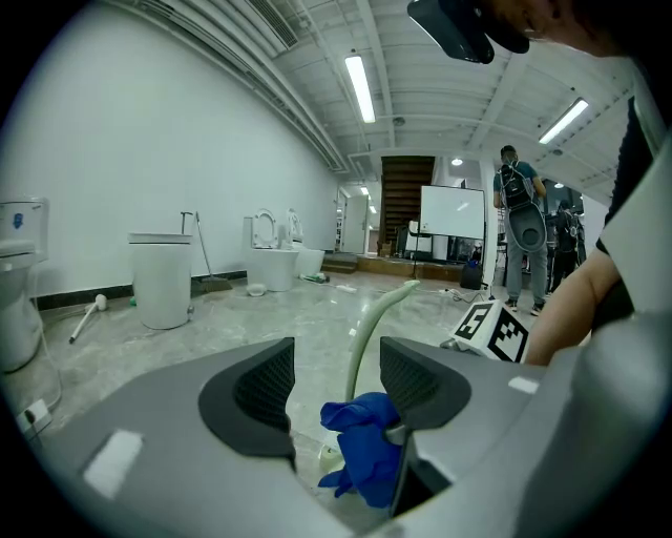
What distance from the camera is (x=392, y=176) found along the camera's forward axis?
3567mm

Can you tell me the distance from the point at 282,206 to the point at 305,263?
107.4 cm

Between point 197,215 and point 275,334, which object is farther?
point 197,215

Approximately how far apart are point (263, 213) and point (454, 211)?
112.19 inches

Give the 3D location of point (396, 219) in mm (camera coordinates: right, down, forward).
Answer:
(1883, -1488, 4688)

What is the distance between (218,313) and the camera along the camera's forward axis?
0.838 m

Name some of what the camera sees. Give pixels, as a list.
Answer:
- handle (360,339)

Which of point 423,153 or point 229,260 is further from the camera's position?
point 423,153

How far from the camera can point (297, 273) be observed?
2.116 metres

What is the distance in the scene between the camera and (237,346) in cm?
58.3

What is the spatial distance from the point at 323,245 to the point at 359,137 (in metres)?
2.577

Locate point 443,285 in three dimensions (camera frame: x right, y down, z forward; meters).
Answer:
(1.675, 0.294, 2.196)

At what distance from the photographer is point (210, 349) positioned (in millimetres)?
516

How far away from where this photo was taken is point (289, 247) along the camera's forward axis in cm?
211.1

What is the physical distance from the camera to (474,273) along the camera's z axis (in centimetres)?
197.6

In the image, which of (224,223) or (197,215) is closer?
(197,215)

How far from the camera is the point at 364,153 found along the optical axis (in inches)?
116.37

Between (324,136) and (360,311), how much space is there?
294.8 centimetres
